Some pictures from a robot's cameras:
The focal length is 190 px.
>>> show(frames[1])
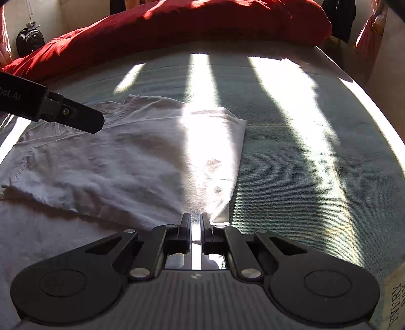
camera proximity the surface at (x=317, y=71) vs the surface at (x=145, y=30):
the surface at (x=317, y=71)
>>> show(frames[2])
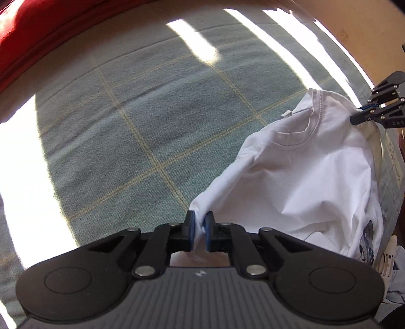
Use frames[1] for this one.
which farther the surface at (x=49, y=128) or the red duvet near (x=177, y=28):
the red duvet near (x=177, y=28)
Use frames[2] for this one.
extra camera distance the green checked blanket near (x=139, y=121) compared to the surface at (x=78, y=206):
0.035 metres
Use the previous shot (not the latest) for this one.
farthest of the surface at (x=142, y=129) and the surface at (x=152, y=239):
the surface at (x=142, y=129)
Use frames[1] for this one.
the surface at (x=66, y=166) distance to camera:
0.218 metres
